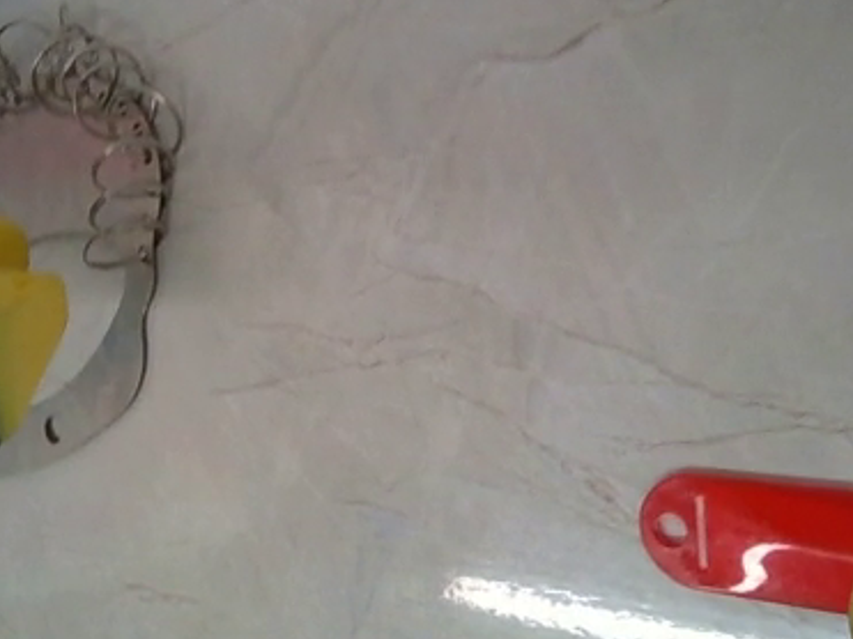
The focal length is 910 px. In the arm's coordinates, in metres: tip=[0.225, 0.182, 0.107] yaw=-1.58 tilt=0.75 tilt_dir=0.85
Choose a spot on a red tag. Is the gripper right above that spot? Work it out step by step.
Red tag: pixel (766, 529)
Where the gripper would land: (693, 429)
Gap right in the picture ~ 0.013 m
Gap up in the picture ~ -0.016 m
Picture right, in the arm's axes = (cos(yaw), sin(yaw)) = (cos(-1.58), sin(-1.58)) = (-0.009, -1.000)
Picture up, in the arm's axes = (-sin(yaw), cos(yaw)) = (1.000, -0.009)
Move = gap right * picture right + gap up * picture up = 0.013 * (-0.009, -1.000) + (-0.016) * (1.000, -0.009) = (-0.016, -0.013) m
New position = tip + move = (0.225, 0.182) + (-0.016, -0.013) = (0.209, 0.169) m
Distance to move = sqrt((-0.016)**2 + (-0.013)**2) = 0.021 m
Lined up (within 0.02 m)? 0.021 >= 0.02, so no
